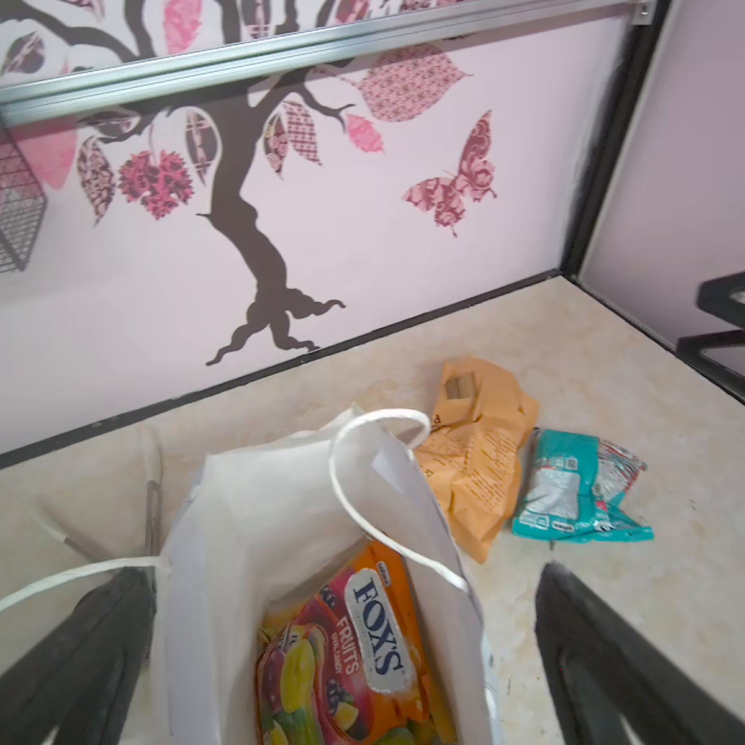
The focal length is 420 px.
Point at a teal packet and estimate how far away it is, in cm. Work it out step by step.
Position in the image: (585, 472)
Edges: (580, 542), (596, 437)
Size in pixels = sqrt((596 - 580)^2 + (542 - 437)^2) = 106 px
True size: about 12.1 cm
Distance from the camera = focal length * true size / size in pixels = 420 * 12.1 / 106 = 47.9 cm
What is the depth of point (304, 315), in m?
0.722
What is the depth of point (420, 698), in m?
0.285
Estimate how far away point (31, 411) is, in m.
0.630
